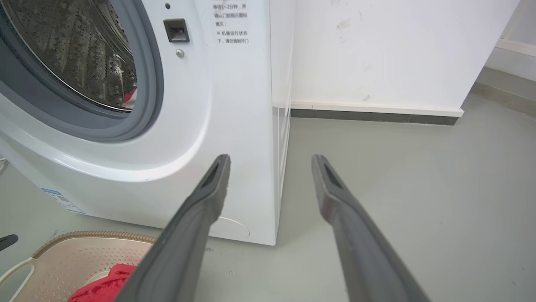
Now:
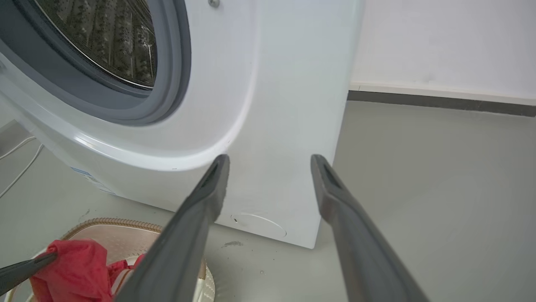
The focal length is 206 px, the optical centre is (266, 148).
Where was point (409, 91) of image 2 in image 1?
[353, 109]
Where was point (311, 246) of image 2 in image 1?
[273, 243]
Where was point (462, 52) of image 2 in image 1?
[389, 77]
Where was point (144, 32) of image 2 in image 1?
[116, 60]
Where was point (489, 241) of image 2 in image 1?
[419, 227]
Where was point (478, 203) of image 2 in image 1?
[409, 197]
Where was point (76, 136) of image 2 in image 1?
[54, 156]
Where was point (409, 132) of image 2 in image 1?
[355, 143]
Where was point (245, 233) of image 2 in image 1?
[215, 240]
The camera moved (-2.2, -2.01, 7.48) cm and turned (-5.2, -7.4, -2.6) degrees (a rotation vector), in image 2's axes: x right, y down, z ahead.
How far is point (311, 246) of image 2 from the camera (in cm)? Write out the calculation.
Match in image 1: (273, 243)
Lens distortion: small
Corrected for the turn = (273, 243) rotated by (5.2, 7.4, 2.6) degrees = (295, 223)
Shift in y = 223 - 246 = -23 px
Pixels from centre = 223 - 148 = 75 px
Depth = (focal length * move down - pixels from centre * move ahead) / shift = (206 * (-2.01) - 75 * 7.48) / (-23) = (-414.06 - 561) / (-23) = -975.06 / (-23) = 42.4 cm
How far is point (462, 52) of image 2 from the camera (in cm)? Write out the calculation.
Match in image 1: (389, 77)
Lens distortion: too large to triangulate
Depth by eye ~ 57.5 cm
